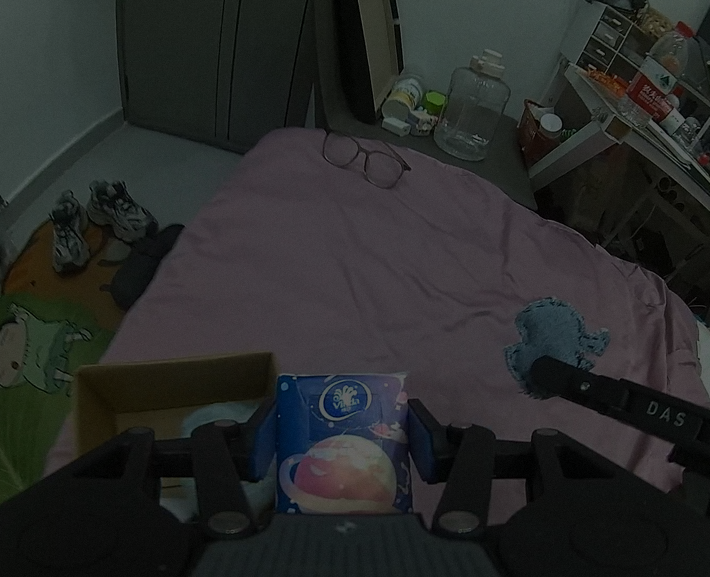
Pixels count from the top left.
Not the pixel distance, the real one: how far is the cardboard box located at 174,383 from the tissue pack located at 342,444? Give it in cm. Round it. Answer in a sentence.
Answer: They're about 20 centimeters apart.
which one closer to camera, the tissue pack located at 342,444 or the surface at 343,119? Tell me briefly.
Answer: Should be the tissue pack located at 342,444.
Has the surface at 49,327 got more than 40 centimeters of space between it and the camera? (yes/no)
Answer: Yes
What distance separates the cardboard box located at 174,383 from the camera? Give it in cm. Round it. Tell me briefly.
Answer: Depth: 27 centimeters.
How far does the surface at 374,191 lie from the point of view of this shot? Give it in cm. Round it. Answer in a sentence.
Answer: That's 55 centimeters.
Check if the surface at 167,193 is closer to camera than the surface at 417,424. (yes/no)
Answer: No
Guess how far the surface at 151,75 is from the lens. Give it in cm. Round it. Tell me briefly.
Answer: Depth: 113 centimeters.
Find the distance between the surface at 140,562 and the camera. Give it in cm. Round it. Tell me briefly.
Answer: About 4 centimeters from the camera.
